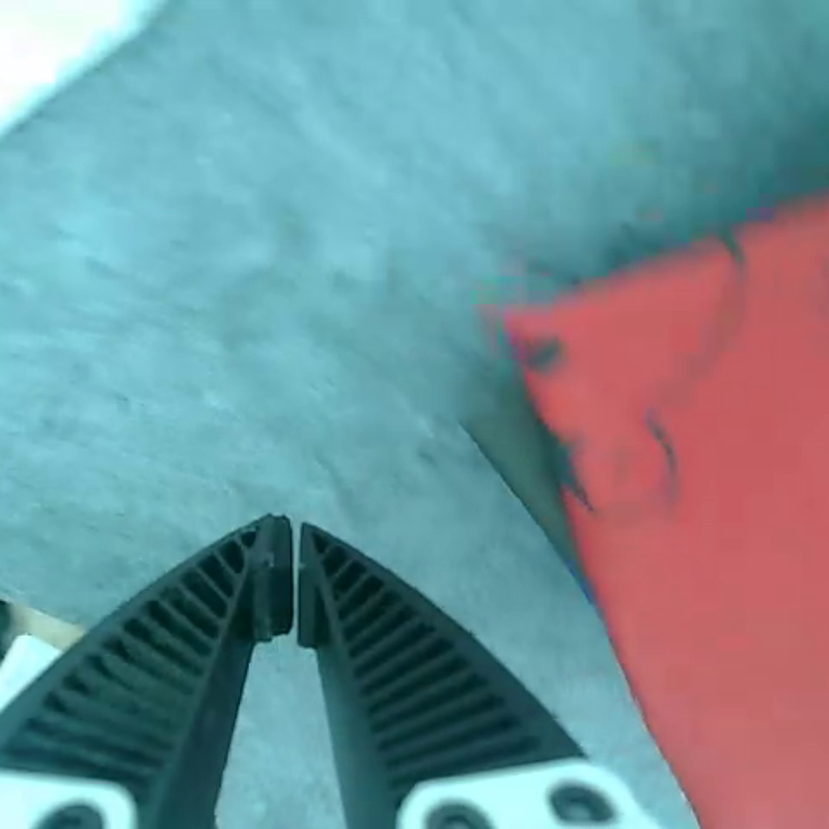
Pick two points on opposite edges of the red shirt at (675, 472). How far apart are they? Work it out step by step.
Actual size ~ 13.0 cm
Edge pixels: (675, 253), (675, 772)
Apparent size = 772 - 253 = 519 px
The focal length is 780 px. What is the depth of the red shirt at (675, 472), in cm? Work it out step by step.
Distance from the camera = focal length * actual size / apparent size = 780 * 13.0 / 519 = 19.5 cm
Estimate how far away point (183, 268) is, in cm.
22.0
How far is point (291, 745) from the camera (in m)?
0.276
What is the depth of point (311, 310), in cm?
22.7
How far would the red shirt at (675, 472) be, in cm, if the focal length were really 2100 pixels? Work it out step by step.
Distance from the camera = focal length * actual size / apparent size = 2100 * 13.0 / 519 = 52.6 cm
